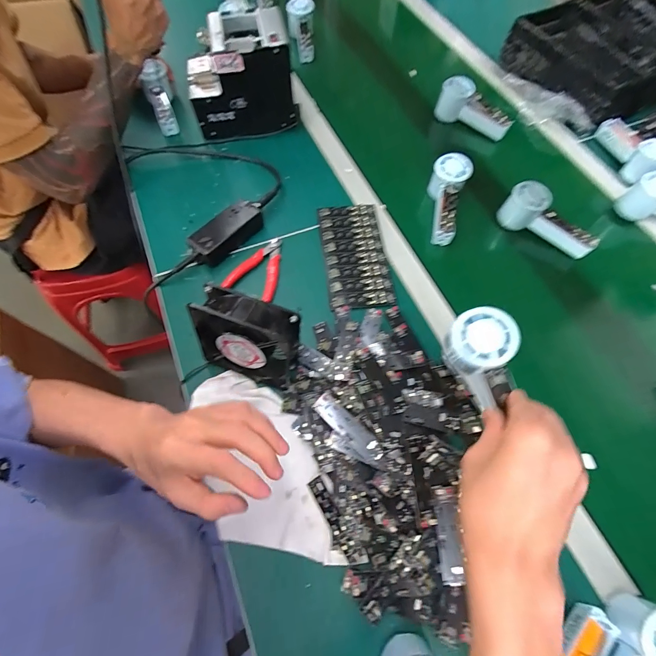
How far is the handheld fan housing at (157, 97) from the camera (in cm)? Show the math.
Opposite edges: (150, 57), (168, 137)
Real span ≈ 15.7 cm
Span in the image = √((168 − 150)² + (137 − 57)²) = 82 px
Focal length ≈ 350 px
Distance = focal length × real span / span in the image = 350 × 15.7 / 82 = 67.0 cm
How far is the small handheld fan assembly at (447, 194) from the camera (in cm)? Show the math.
Opposite edges: (458, 152), (432, 244)
Real span ≈ 16.0 cm
Span in the image = √((458 − 432)² + (244 − 152)²) = 96 px
Distance = focal length × real span / span in the image = 350 × 16.0 / 96 = 58.3 cm
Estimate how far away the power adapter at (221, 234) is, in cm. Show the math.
Opposite edges: (196, 256), (260, 207)
Real span ≈ 12.5 cm
Span in the image = √((260 − 196)² + (256 − 207)²) = 81 px
Distance = focal length × real span / span in the image = 350 × 12.5 / 81 = 54.0 cm
